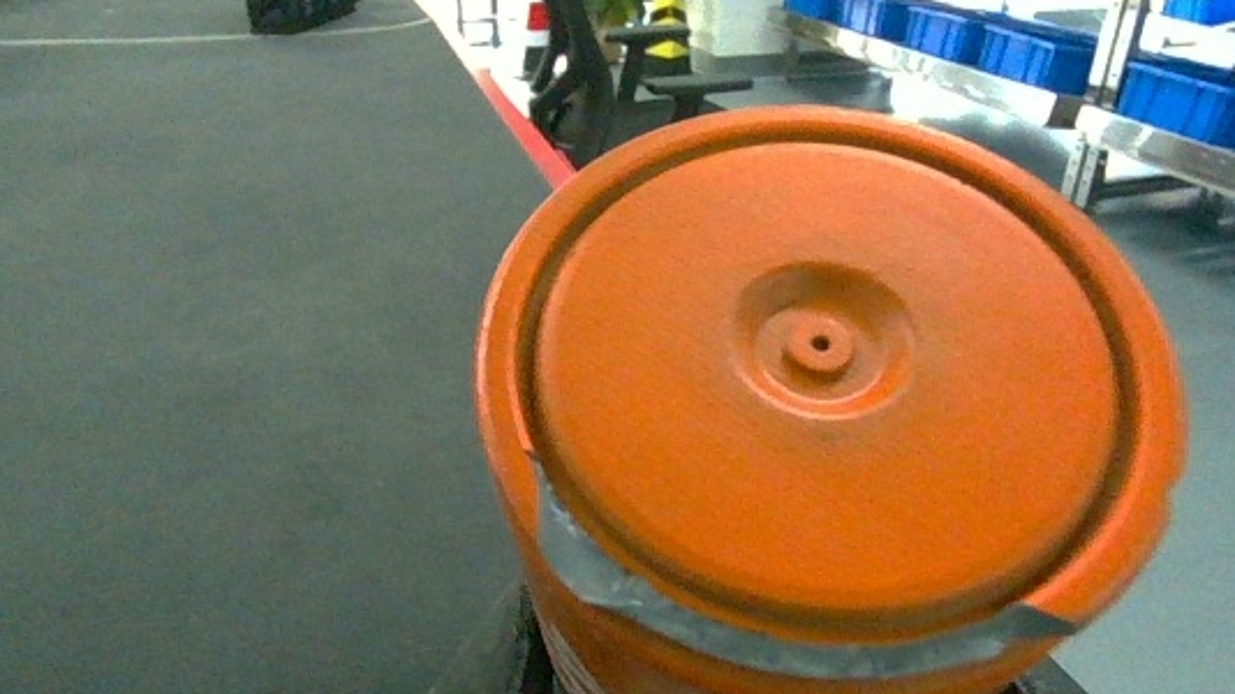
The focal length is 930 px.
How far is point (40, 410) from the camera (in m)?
0.518
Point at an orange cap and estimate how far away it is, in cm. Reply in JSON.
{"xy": [849, 387], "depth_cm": 6.4}
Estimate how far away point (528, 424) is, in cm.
6.4
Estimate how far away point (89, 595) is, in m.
0.395
